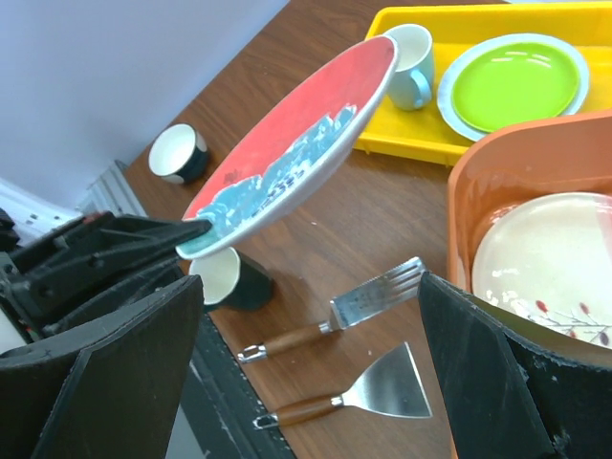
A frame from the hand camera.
[request] From the wrist camera, does the yellow tray at [394, 139] show up left or right of the gripper?
[reply] right
[request] Fingertips to the pale-blue handle at [417, 76]: how far?
[reply] approximately 0.438 metres
